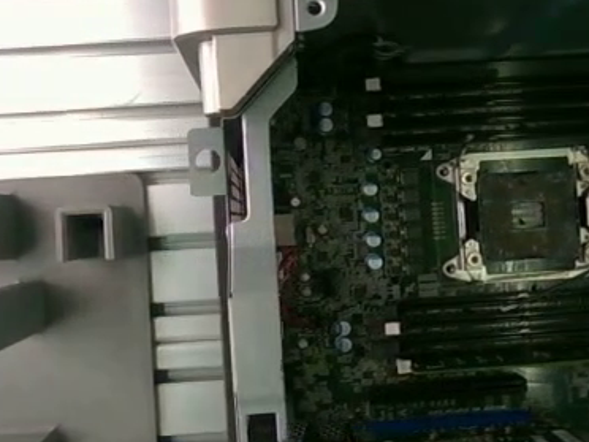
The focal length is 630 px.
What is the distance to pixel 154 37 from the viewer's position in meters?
0.377

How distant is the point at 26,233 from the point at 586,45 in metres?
0.339

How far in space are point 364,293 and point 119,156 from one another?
16.7 cm

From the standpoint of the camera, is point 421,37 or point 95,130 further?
point 95,130

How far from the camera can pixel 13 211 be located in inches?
14.41

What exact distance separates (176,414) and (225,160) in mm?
210

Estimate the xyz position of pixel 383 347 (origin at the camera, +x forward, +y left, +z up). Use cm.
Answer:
(36.1, -5.1, -7.2)

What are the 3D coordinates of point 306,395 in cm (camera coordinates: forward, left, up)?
(36.1, -0.6, -9.9)

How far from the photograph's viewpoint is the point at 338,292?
0.361m

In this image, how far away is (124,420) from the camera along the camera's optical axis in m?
0.372

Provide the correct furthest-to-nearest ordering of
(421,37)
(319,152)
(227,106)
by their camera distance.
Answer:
1. (319,152)
2. (421,37)
3. (227,106)

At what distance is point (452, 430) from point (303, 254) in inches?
4.96

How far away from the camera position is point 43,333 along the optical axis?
36.9 centimetres

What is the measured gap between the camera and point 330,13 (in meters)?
0.213

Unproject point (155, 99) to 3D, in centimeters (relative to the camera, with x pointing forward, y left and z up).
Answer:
(37.7, 8.4, 7.4)

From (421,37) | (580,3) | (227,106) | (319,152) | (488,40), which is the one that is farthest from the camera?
(319,152)

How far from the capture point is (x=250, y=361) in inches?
8.25

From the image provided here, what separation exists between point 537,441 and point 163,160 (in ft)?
0.843

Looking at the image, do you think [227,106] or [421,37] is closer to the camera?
[227,106]

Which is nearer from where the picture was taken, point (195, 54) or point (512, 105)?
point (195, 54)

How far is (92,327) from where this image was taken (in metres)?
0.371

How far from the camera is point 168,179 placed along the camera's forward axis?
0.378 meters

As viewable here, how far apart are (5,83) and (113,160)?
3.19 inches
